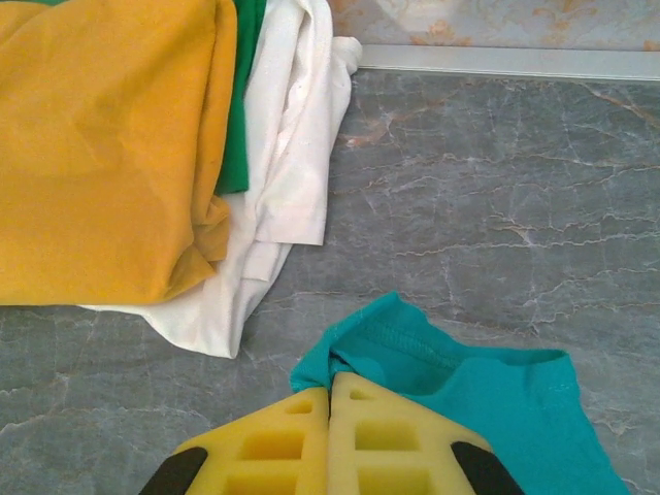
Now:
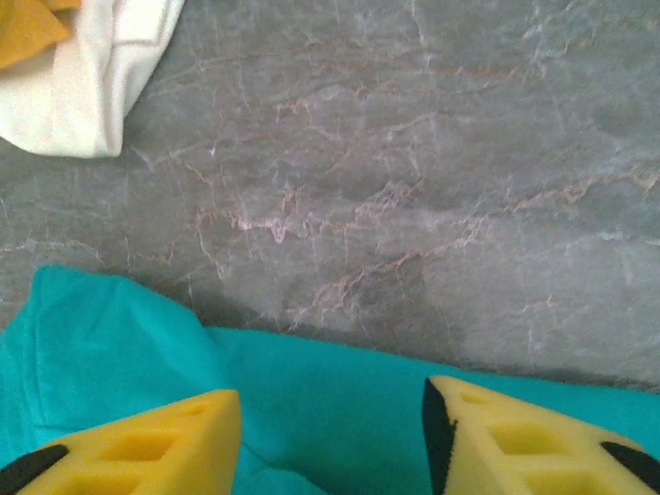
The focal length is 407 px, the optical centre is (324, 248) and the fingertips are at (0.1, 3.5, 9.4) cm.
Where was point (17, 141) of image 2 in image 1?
[169, 338]
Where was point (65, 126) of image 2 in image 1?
[204, 334]
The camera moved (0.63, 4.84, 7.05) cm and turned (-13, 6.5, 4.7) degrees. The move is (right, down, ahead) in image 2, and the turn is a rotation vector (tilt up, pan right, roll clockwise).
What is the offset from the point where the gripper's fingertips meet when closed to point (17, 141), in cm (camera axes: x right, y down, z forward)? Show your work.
Match in image 1: (169, 338)
Lens distortion: small
With the camera's turn undone = (169, 338) rotated by (13, -6.5, -4.7) degrees = (123, 261)
Parallax in y = 261 − 141 = 120 px
Pixels from centre = 261 − 248 = 13 px
Depth = (focal length × move down − pixels from centre × move ahead) / parallax = (407 × 4.84 − 13 × 7.05) / 120 = (1969.88 − 91.65) / 120 = 1878.23 / 120 = 15.7 cm
Right of the camera ≈ -12.0 cm
Down from the camera ≈ -4.2 cm
Offset = (right, down, depth) − fingertips = (-12.0, -4.2, 15.7) − (0.1, 3.5, 9.4) = (-12.1, -7.7, 6.3) cm
Between the fingers? no
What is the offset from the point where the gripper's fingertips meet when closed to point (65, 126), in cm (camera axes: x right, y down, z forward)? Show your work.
Match in image 1: (204, 334)
Lens distortion: small
With the camera's turn undone = (204, 334) rotated by (13, -6.5, -4.7) degrees = (159, 253)
Parallax in y = 253 − 126 = 127 px
Pixels from centre = 253 − 248 = 5 px
Depth = (focal length × move down − pixels from centre × move ahead) / parallax = (407 × 4.84 − 5 × 7.05) / 127 = (1969.88 − 35.25) / 127 = 1934.63 / 127 = 15.2 cm
Right of the camera = (x − centre x) × depth / focal length = (65 − 324) × 15.2 / 407 = -9.7 cm
Down from the camera = (y − centre y) × depth / focal length = (126 − 248) × 15.2 / 407 = -4.6 cm
Offset = (right, down, depth) − fingertips = (-9.7, -4.6, 15.2) − (0.1, 3.5, 9.4) = (-9.8, -8.1, 5.8) cm
Between the fingers? no
